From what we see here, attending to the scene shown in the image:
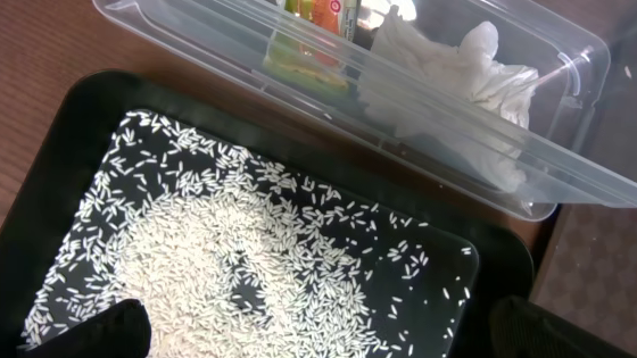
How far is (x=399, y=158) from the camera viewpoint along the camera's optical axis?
242 mm

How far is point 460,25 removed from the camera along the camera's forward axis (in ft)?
0.840

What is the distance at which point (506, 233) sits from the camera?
211 millimetres

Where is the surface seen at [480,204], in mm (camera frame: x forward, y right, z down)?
(243, 107, 17)

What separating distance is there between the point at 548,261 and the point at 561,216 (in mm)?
32

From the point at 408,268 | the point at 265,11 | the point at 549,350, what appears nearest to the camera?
the point at 549,350

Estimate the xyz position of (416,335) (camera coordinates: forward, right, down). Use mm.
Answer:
(232, 62, 100)

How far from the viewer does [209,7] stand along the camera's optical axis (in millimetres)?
162

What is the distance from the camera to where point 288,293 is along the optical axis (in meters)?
0.226

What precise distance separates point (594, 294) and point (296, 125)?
0.751 ft

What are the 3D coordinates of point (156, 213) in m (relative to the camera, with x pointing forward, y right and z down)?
(0.225, -0.099, 0.021)

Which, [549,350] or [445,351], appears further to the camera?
[445,351]

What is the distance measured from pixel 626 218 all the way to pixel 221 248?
0.899 ft

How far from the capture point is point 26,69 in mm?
230

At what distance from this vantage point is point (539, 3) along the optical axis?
26.1 cm

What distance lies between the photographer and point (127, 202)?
22.4cm

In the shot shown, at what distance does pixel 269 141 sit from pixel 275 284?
0.088m

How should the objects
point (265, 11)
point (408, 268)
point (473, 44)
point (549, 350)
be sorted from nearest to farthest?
point (549, 350)
point (265, 11)
point (473, 44)
point (408, 268)

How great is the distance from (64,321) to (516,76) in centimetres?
30.5

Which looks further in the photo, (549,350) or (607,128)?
(607,128)

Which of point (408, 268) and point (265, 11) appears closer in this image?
point (265, 11)

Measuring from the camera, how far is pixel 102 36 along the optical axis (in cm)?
23.6

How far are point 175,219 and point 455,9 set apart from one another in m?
0.233
